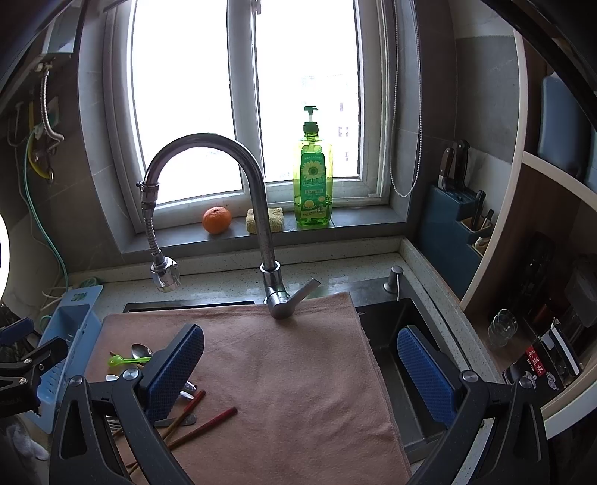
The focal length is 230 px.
What's the depth of pixel (x=393, y=137) in this frame, in mm? A rough figure will do. -> 529
camera distance: pixel (x=169, y=319) less than pixel (x=323, y=363)? -> No.
Which one is more distant from the lens: pixel (x=477, y=130) or pixel (x=230, y=193)? -> pixel (x=230, y=193)
